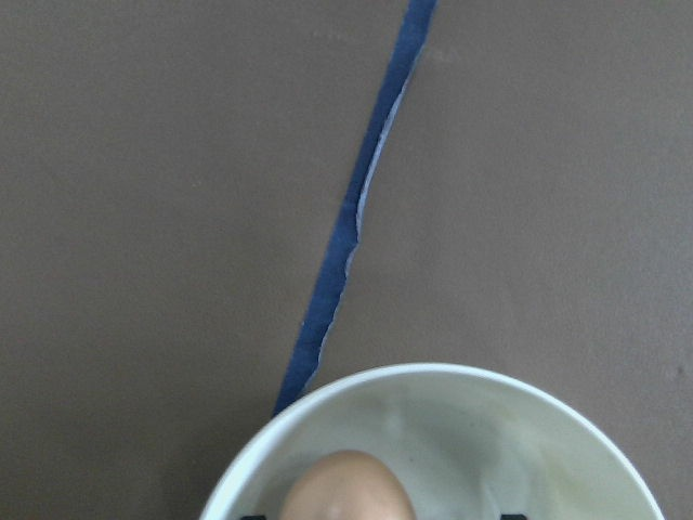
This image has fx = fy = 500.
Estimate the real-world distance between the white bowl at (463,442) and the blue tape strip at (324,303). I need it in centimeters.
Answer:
6.4
